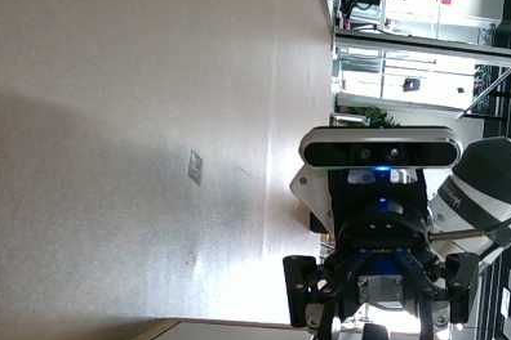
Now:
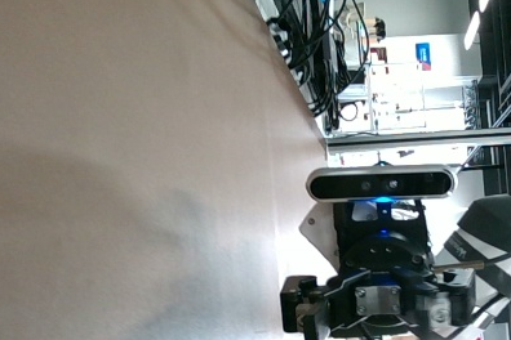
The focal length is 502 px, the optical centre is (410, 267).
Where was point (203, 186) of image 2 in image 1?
out of view
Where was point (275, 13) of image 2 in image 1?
out of view
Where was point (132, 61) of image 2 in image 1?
out of view
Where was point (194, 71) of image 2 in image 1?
out of view
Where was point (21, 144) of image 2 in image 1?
out of view
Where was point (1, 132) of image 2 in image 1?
out of view
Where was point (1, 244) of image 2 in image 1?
out of view
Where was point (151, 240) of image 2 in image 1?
out of view
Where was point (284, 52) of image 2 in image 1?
out of view
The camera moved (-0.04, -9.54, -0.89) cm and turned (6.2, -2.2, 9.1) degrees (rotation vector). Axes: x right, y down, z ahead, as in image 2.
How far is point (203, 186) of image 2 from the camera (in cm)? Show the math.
In image 1: out of view, so can't triangulate
Depth ≈ 43.7 cm
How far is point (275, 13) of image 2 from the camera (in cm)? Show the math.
In image 1: out of view, so can't triangulate
Depth ≈ 82.9 cm
